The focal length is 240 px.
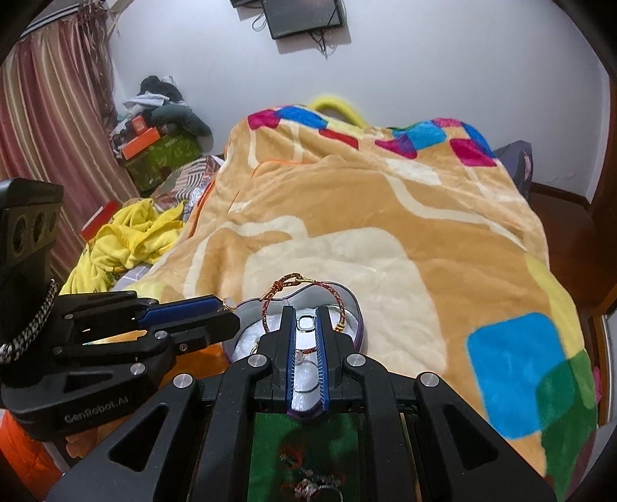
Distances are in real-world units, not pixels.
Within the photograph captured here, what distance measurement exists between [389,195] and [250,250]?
17.3cm

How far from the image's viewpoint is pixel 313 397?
11.8 centimetres

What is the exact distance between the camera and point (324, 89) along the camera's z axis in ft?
3.646

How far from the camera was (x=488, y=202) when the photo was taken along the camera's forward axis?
34.8 centimetres

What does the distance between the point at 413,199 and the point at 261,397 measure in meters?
0.262

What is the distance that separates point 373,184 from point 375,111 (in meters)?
1.162

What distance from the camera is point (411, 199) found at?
0.253 m

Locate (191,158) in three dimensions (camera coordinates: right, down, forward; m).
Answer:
(-0.816, -0.729, 1.548)

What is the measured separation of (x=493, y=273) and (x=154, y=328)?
0.262 m

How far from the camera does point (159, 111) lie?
1176mm

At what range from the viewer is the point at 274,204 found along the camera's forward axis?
302mm

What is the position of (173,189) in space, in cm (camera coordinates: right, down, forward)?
(-61.5, -32.2, 100.6)

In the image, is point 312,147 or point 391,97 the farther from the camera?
point 391,97

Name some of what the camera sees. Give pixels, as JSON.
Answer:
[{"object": "box", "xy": [359, 309]}, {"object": "bracelet", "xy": [293, 280]}]

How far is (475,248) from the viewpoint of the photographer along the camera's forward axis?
0.633 feet

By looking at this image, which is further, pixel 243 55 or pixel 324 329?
pixel 243 55

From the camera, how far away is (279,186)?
32.2 centimetres

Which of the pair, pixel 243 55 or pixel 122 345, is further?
pixel 243 55
